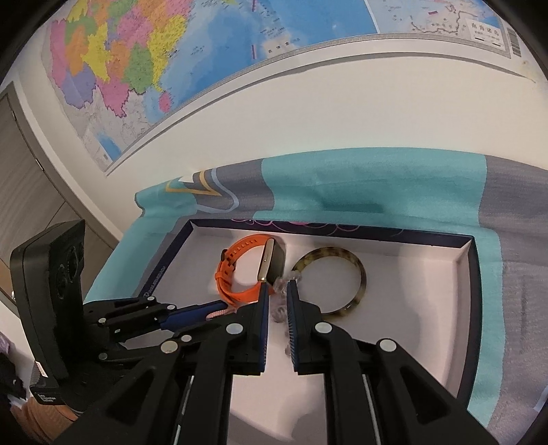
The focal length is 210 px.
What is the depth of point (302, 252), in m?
0.182
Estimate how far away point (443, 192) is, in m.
0.154
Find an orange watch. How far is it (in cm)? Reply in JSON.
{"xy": [271, 268], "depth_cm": 16.5}
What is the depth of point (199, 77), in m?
0.182
